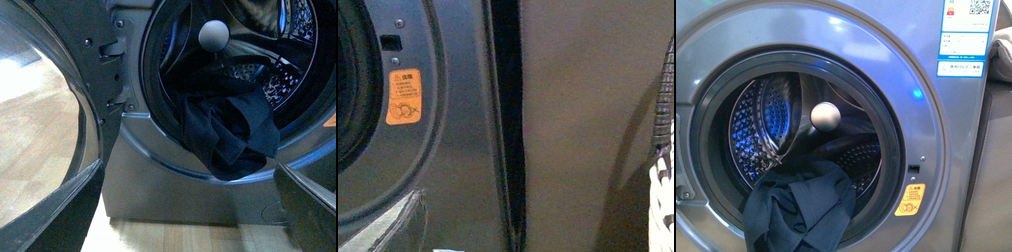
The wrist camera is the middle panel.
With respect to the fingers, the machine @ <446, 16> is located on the left.
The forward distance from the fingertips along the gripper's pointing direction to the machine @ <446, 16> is 228 mm.
